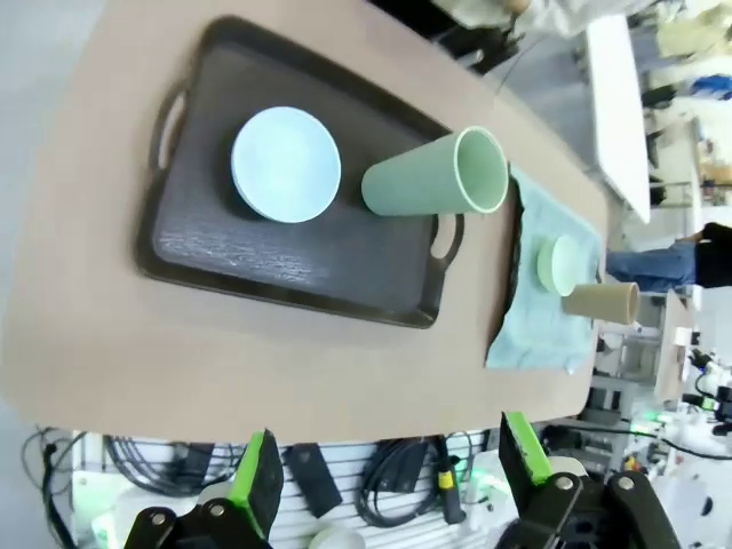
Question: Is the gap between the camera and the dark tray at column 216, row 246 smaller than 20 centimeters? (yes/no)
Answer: no

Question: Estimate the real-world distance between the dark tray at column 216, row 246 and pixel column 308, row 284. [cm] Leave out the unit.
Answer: 12.2

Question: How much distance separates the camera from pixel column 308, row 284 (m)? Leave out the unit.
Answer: 0.483

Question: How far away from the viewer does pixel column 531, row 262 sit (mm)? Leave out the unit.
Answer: 712

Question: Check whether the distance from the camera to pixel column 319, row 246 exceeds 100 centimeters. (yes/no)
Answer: no

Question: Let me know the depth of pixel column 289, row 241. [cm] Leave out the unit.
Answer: 46.2

